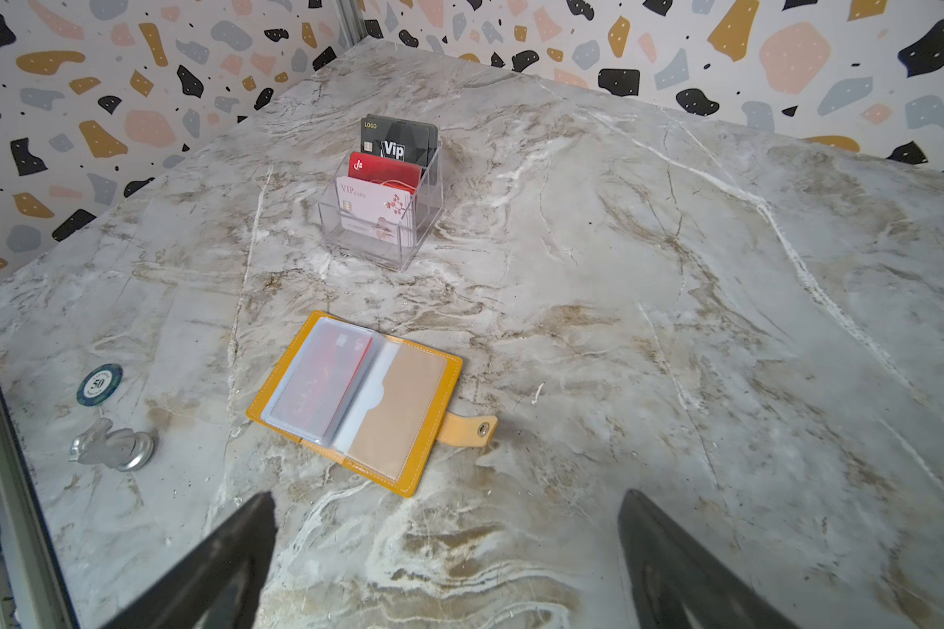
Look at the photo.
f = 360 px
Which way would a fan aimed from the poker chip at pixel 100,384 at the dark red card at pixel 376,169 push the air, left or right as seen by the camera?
right
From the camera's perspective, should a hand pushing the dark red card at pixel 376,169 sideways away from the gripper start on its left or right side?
right
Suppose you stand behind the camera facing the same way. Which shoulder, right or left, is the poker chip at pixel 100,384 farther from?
right
